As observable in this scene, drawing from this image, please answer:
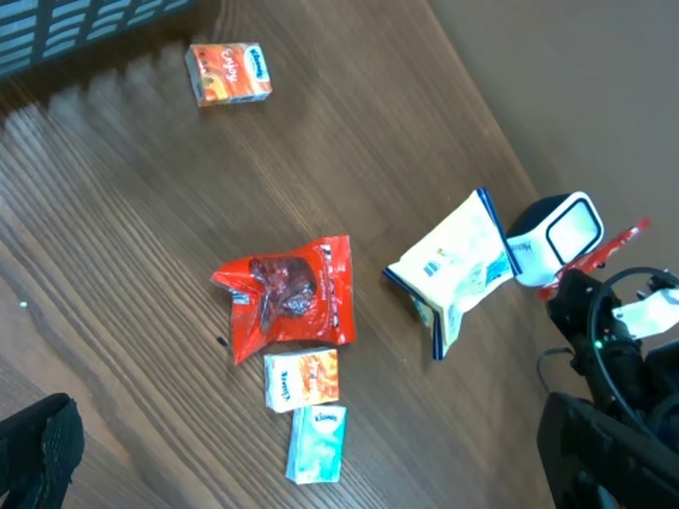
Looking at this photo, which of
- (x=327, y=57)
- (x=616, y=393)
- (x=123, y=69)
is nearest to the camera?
(x=123, y=69)

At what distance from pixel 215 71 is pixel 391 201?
0.25 meters

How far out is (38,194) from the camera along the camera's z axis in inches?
13.94

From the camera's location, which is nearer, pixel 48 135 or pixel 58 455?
pixel 58 455

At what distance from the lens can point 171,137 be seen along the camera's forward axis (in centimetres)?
42.1

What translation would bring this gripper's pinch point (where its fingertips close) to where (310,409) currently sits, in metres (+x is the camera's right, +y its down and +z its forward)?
(-0.022, 0.117, 0.351)

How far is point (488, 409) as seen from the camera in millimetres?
630

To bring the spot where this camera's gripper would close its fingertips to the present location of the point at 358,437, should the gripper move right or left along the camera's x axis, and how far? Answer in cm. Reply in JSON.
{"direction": "right", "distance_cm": 2.7}

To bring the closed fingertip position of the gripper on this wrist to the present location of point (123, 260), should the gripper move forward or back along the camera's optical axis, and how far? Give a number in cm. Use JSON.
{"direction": "forward", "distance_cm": 29.1}

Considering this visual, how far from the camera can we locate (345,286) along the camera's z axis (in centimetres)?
49.3

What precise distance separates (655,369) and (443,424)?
9.41 inches

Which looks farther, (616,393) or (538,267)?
(538,267)

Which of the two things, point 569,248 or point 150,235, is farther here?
point 569,248

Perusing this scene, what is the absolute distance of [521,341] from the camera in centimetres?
68.3

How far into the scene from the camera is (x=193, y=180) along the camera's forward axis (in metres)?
0.43

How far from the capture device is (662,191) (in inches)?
25.51

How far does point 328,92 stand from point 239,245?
214mm

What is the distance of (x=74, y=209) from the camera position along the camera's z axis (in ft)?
1.21

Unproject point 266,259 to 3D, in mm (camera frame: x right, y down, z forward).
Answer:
(-68, 5, 423)

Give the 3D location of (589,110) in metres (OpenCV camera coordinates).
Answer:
(0.335, -0.193, 0.637)

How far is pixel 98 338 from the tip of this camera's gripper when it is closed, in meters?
0.34

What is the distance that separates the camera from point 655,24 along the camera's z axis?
0.54m

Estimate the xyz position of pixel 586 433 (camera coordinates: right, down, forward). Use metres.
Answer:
(0.042, 0.031, 0.081)

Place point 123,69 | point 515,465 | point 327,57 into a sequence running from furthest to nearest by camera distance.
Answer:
point 515,465 → point 327,57 → point 123,69

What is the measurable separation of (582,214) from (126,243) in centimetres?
58.2

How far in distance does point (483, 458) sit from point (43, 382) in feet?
1.74

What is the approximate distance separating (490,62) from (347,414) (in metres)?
0.52
